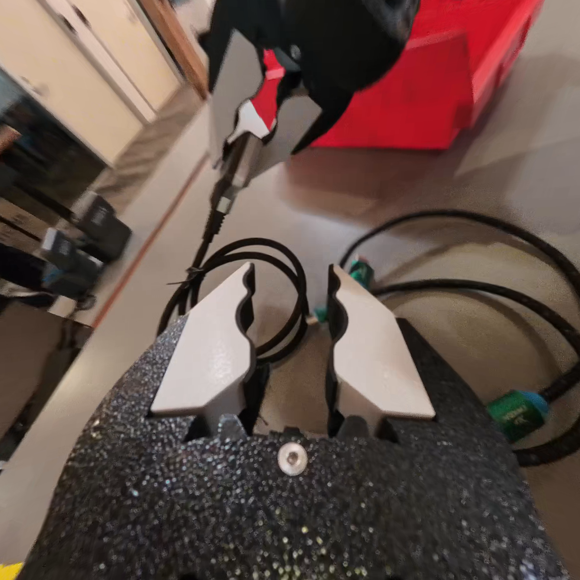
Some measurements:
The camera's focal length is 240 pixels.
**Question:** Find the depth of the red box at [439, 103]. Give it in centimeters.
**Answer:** 22.9 centimeters

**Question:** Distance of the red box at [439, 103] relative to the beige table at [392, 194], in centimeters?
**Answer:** 8.5 centimeters

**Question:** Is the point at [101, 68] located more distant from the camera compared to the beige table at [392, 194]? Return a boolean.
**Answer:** true

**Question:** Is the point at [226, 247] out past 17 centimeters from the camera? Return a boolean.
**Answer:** true

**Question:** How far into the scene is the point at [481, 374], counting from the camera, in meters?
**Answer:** 0.163 meters

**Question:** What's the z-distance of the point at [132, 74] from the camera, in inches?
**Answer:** 136.9 inches

